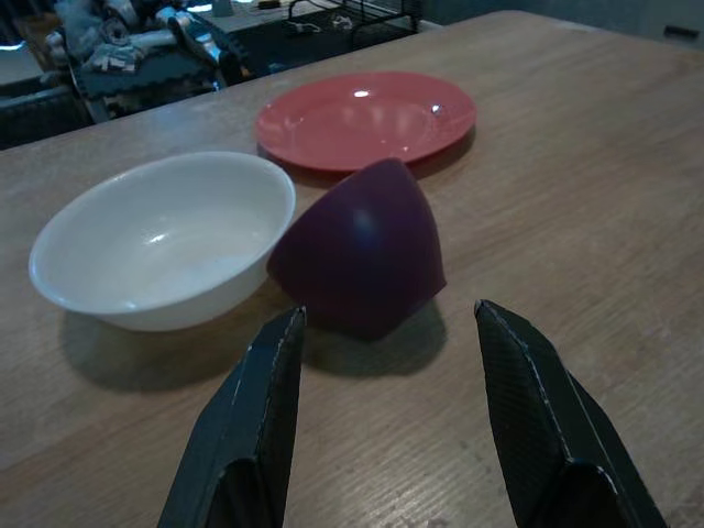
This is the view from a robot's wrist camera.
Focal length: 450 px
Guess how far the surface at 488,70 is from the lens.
20.6 inches.
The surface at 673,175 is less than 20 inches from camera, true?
Yep.
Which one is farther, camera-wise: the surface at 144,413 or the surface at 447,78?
The surface at 447,78.
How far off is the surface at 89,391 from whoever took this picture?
8.9 inches.
